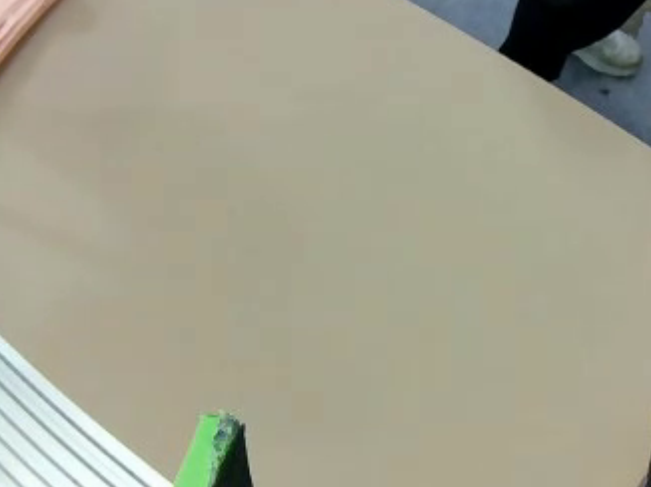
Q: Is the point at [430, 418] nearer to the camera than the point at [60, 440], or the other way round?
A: The point at [430, 418].
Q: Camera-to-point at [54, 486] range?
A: Approx. 87.5 centimeters.
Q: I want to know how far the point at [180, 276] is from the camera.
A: Approx. 77.3 centimeters.
